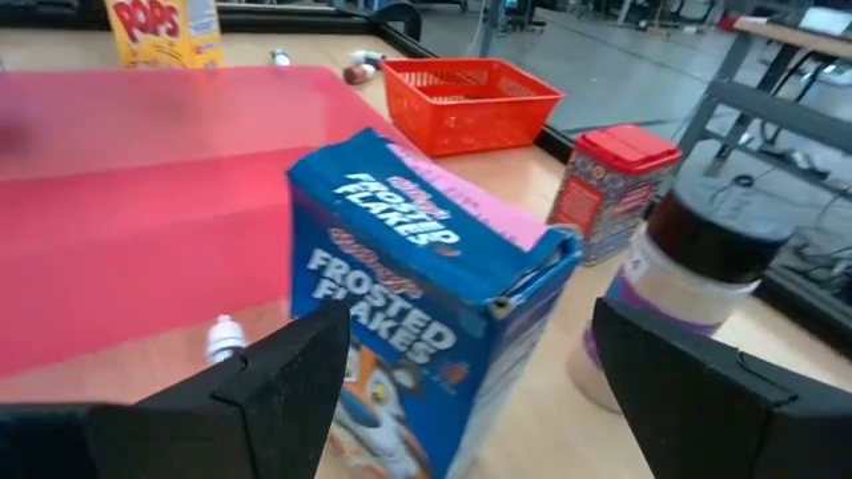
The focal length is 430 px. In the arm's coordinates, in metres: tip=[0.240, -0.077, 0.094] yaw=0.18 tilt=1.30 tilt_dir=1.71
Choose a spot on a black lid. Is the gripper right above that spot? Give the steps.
Black lid: at (720, 226)
Spot straight below the gripper: (470, 315)
Offset right in the image ≈ 0.091 m
Offset up in the image ≈ 0.046 m
Image right, in the arm's axes = (cos(yaw), sin(yaw)) = (cos(0.18), sin(0.18)) = (0.984, 0.179)
Image up, in the arm's axes = (-sin(yaw), cos(yaw)) = (-0.179, 0.984)
Move = offset right × image right + offset up × image up = 0.091 × (0.984, 0.179) + 0.046 × (-0.179, 0.984) = (0.081, 0.062) m
Target = tip + move = (0.240, -0.077) + (0.081, 0.062) = (0.321, -0.015) m
Distance to move = √(0.081² + 0.062²) = 0.102 m
Lined up (within 0.02 m)? 0.102 ≥ 0.02, so no
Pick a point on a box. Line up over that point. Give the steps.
Box: at (167, 33)
Spot straight below the gripper: (470, 315)
Offset right in the image ≈ -0.227 m
Offset up in the image ≈ 0.311 m
Image right, in the arm's axes = (cos(yaw), sin(yaw)) = (cos(0.18), sin(0.18)) = (0.984, 0.179)
Image up, in the arm's axes = (-sin(yaw), cos(yaw)) = (-0.179, 0.984)
Move = offset right × image right + offset up × image up = -0.227 × (0.984, 0.179) + 0.311 × (-0.179, 0.984) = (-0.279, 0.265) m
Target = tip + move = (0.240, -0.077) + (-0.279, 0.265) = (-0.039, 0.188) m
Distance to move = √((-0.279)² + 0.265²) = 0.385 m
Lined up before moving (within 0.02 m)? 0.385 ≥ 0.02, so no
